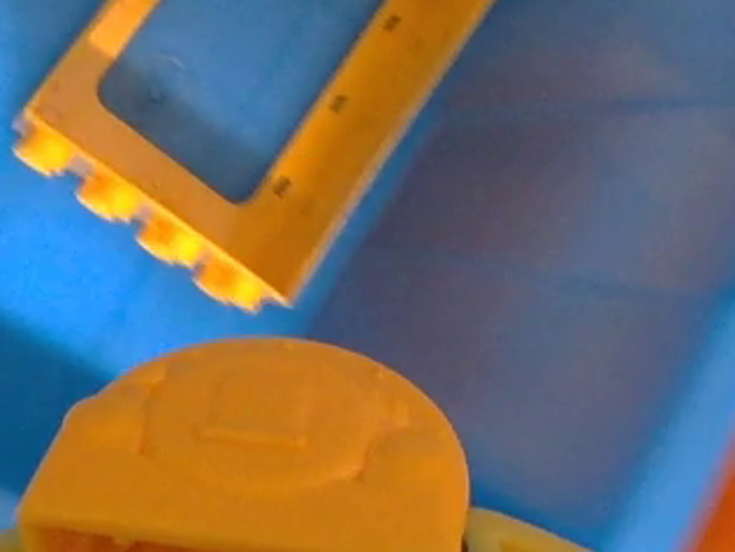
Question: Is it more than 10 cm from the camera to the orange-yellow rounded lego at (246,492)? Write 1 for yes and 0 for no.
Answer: 0

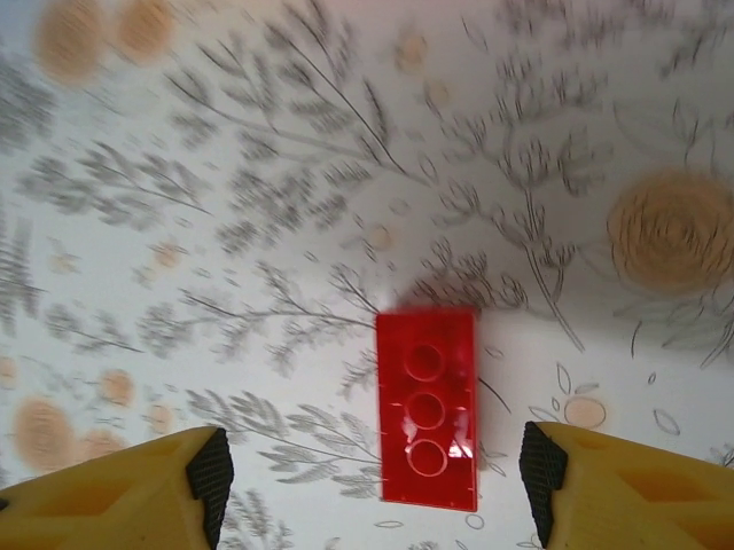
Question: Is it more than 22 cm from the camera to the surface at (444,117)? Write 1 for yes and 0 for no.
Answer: 0

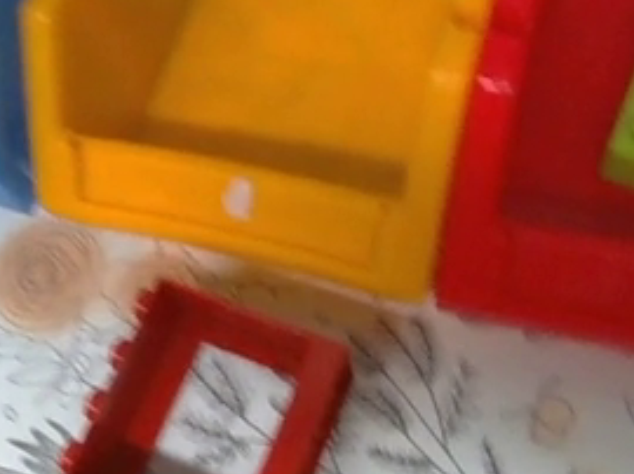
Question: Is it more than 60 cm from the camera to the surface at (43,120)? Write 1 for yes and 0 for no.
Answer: 0

